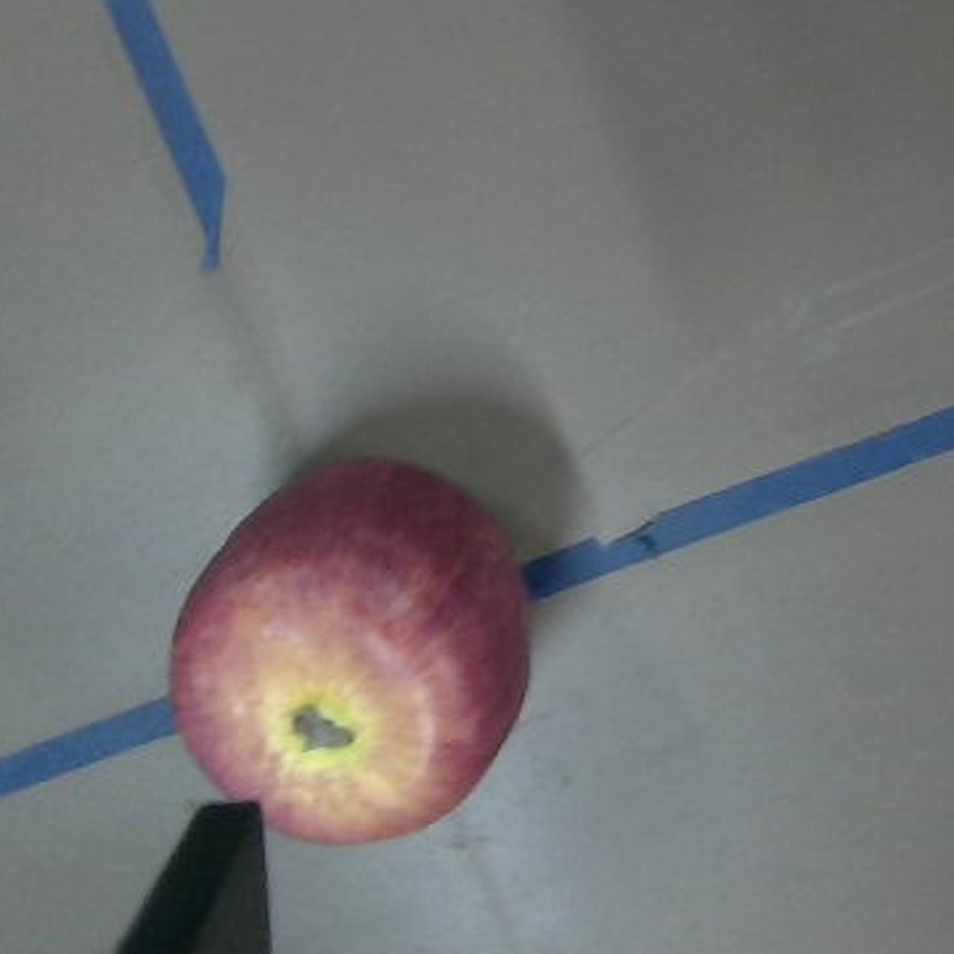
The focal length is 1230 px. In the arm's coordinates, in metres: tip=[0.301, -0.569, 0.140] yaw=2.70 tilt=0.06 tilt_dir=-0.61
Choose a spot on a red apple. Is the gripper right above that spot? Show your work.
Red apple: pixel (351, 650)
Spot straight below the gripper: (626, 558)
Gap right in the picture ≈ -0.053 m
Gap up in the picture ≈ -0.002 m
Picture right, in the arm's axes = (cos(yaw), sin(yaw)) = (cos(2.70), sin(2.70)) = (-0.904, 0.427)
Picture up, in the arm's axes = (-sin(yaw), cos(yaw)) = (-0.427, -0.904)
Move = gap right · picture right + gap up · picture up = -0.053 · (-0.904, 0.427) + (-0.002) · (-0.427, -0.904) = (0.049, -0.021) m
Goal = tip + move = (0.301, -0.569) + (0.049, -0.021) = (0.350, -0.590) m
Length of the move = √(0.049² + (-0.021)²) = 0.053 m
Lined up (within 0.02 m)? 0.053 ≥ 0.02, so no
